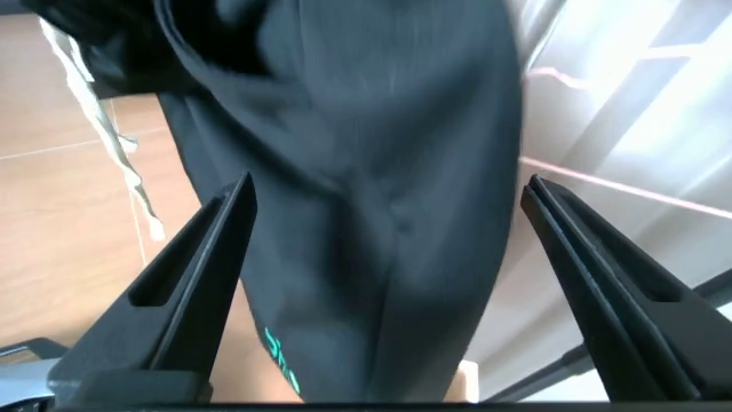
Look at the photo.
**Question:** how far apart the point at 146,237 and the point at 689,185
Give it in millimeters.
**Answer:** 1381

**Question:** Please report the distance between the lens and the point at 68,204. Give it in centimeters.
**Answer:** 124.9

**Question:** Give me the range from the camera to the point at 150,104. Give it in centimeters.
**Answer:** 161.2

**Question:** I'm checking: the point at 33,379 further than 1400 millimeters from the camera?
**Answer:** no

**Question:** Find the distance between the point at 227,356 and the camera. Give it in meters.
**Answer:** 1.056

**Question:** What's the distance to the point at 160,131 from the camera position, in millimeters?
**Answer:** 1528

